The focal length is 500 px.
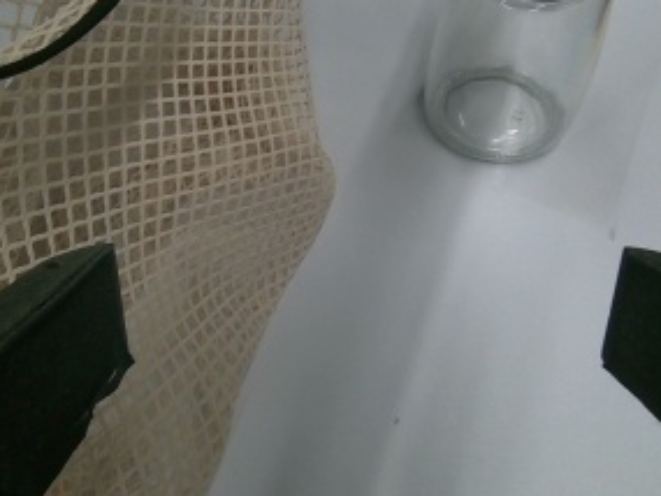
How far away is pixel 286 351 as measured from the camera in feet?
0.645

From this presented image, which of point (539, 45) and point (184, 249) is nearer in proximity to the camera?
point (539, 45)

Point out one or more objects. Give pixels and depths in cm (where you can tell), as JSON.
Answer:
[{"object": "mesh", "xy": [117, 193]}, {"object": "jar", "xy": [511, 66], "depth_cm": 18.8}]

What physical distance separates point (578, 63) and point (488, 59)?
3.4 centimetres

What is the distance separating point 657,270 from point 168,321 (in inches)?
6.56

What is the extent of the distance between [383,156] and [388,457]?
0.428ft

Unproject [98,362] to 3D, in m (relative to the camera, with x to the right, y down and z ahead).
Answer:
(-0.037, 0.018, 0.080)

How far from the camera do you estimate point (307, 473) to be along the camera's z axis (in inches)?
6.91

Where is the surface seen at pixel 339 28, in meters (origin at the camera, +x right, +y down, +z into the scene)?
(0.005, -0.124, 0.281)

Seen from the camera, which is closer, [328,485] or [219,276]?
[328,485]

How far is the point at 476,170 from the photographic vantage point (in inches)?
8.97

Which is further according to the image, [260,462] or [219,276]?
[219,276]

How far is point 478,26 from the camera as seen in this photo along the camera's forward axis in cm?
18.3

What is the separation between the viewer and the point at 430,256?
21.0 centimetres

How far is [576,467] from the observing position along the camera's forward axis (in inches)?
6.66

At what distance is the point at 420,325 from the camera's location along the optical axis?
197mm

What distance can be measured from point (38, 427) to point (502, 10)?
0.582 ft

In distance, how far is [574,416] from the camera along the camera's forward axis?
0.177 m
